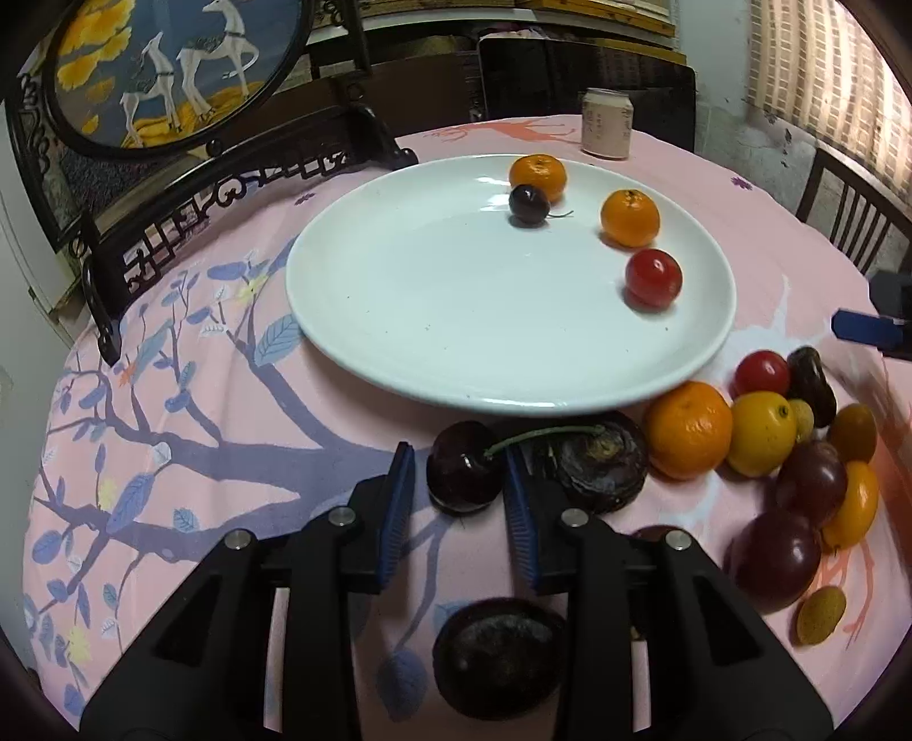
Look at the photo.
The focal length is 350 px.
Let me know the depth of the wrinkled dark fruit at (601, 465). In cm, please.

10.4 centimetres.

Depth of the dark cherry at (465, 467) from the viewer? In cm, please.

10.7 centimetres.

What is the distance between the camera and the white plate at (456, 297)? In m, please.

0.183 metres.

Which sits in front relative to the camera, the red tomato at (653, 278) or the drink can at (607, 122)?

The red tomato.

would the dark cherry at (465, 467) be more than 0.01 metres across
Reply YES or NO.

YES.

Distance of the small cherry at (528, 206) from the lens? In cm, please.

21.5 centimetres.

